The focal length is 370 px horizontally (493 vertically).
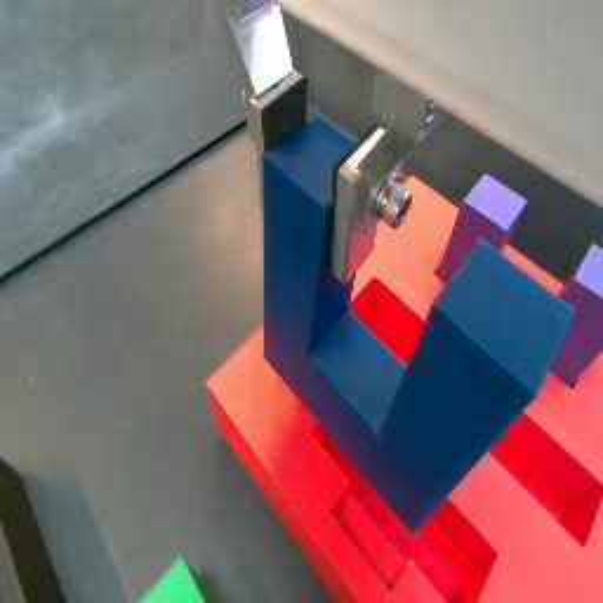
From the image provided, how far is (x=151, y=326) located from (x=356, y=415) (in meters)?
0.224

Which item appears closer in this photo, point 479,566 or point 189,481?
point 479,566

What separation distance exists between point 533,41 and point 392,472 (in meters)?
0.124

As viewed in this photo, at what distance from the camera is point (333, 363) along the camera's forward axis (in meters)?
0.162

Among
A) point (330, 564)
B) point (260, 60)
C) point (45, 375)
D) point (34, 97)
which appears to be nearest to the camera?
point (260, 60)

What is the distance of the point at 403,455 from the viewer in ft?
0.457

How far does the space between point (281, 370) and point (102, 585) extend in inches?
6.22

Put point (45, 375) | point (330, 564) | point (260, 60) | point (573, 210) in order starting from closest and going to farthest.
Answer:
point (260, 60), point (330, 564), point (45, 375), point (573, 210)

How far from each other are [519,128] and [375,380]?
0.350 ft

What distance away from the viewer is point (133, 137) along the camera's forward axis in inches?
15.36

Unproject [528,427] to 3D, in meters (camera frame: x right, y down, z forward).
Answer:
(0.146, 0.059, 0.228)

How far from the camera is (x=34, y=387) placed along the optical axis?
0.946ft

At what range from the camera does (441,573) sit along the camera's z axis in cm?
21.9

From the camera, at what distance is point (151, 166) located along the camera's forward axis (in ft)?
1.309

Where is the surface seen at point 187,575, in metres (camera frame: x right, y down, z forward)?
(-0.056, 0.108, 0.190)

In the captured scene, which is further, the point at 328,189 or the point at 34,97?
the point at 34,97

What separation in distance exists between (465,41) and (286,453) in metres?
0.182

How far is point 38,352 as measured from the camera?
0.997 feet

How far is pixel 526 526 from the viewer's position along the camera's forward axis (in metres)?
0.195

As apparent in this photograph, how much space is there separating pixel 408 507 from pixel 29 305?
340mm

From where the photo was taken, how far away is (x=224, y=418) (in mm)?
236

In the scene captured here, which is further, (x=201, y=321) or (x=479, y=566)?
(x=201, y=321)

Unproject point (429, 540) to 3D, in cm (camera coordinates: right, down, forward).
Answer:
(8.5, 11.3, 22.8)
